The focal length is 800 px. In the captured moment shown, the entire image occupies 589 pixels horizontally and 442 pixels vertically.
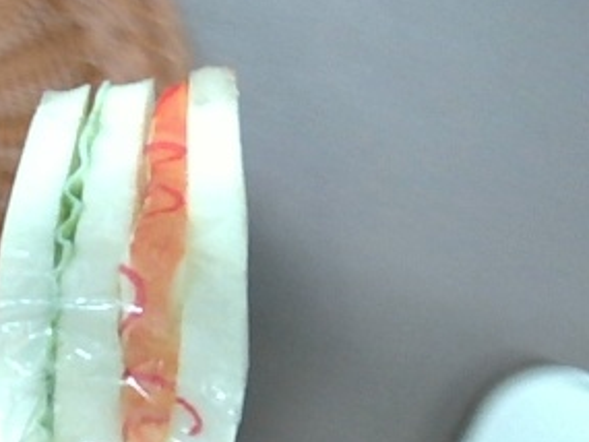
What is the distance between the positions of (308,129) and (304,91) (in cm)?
1.5

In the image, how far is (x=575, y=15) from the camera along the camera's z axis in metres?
0.344

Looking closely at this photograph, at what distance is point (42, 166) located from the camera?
0.169 metres

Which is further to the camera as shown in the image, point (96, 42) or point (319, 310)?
point (319, 310)

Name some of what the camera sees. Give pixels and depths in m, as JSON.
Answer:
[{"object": "sandwich", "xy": [112, 368], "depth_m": 0.140}]

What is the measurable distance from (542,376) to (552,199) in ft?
0.247

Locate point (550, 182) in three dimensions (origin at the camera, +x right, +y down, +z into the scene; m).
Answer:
(0.103, -0.014, 0.351)

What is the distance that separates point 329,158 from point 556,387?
0.139 meters

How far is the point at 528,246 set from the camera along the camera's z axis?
354 millimetres

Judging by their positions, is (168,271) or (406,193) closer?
(168,271)

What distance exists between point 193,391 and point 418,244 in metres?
0.223

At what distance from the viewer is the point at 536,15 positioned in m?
0.343

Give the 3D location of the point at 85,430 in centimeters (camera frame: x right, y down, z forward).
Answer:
(-3.6, 3.6, 13.3)

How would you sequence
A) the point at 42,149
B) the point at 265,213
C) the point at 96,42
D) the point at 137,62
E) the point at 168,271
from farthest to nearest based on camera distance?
the point at 265,213, the point at 96,42, the point at 137,62, the point at 42,149, the point at 168,271

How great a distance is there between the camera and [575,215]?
0.354m

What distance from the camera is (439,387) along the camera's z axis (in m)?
0.359

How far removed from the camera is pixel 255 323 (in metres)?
0.350

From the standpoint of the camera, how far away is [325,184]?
0.345 metres
